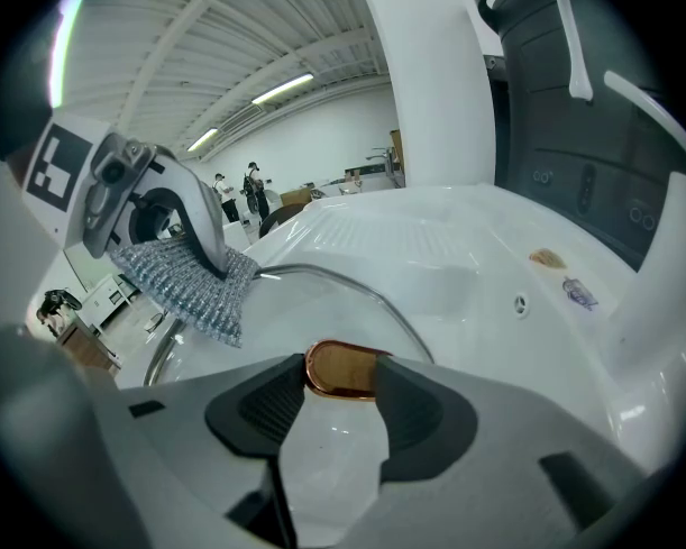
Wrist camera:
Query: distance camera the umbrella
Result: I don't see any umbrella in this image.
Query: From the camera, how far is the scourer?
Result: 8.3cm
